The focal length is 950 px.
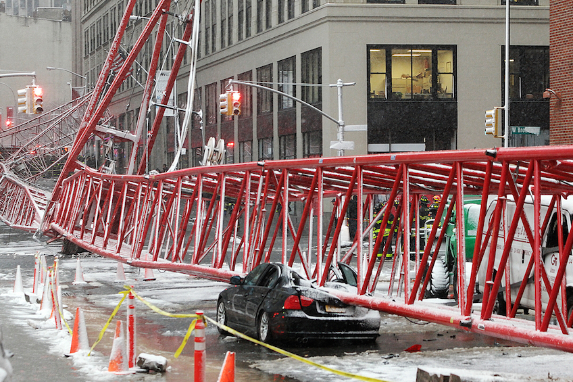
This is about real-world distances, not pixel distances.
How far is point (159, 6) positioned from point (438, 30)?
22.4m

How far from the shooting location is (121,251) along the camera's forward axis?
88.9 ft

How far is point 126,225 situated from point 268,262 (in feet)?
36.9

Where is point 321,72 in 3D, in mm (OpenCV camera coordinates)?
(1850, -6328, 50683)

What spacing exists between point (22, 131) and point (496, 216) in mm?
69843

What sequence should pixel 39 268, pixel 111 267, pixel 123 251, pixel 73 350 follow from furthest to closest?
pixel 111 267
pixel 123 251
pixel 39 268
pixel 73 350

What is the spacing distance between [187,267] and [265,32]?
3903 cm

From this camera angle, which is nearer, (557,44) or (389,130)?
(557,44)

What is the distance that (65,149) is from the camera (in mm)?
63380

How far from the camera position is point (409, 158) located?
12499mm

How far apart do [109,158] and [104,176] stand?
1068 cm

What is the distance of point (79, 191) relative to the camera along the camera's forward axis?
112 ft

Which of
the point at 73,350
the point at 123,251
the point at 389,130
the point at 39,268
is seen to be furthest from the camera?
the point at 389,130

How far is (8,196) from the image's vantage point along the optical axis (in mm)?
55519

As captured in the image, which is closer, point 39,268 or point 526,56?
point 39,268

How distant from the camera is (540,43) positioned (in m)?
51.3

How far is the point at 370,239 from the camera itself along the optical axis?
709 inches

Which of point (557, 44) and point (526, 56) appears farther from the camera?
point (526, 56)

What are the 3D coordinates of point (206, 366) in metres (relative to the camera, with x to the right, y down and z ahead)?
(-1.15, 2.52, 13.63)

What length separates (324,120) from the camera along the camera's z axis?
5096cm

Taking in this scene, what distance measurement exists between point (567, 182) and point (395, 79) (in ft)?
122

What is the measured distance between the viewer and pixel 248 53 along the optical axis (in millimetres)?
60588

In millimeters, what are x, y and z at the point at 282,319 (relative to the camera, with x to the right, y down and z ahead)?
(-69, 1992, 14771)
